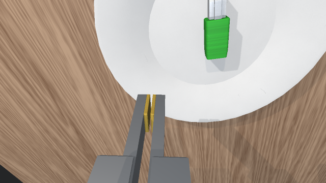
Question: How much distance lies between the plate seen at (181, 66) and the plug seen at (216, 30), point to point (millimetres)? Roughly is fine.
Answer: Around 45 mm.

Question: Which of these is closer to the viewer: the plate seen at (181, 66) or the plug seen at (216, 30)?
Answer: The plug.

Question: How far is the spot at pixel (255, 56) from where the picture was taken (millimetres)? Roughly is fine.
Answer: Around 148 mm.

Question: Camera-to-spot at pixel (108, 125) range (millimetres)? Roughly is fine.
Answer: Around 208 mm.

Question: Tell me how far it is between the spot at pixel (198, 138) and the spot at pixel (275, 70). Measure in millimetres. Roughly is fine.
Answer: Around 120 mm.

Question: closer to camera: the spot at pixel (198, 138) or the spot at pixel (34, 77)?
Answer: The spot at pixel (34, 77).

